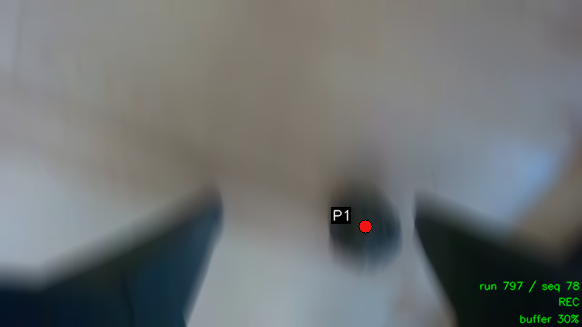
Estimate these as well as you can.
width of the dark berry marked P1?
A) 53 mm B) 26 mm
B) 26 mm
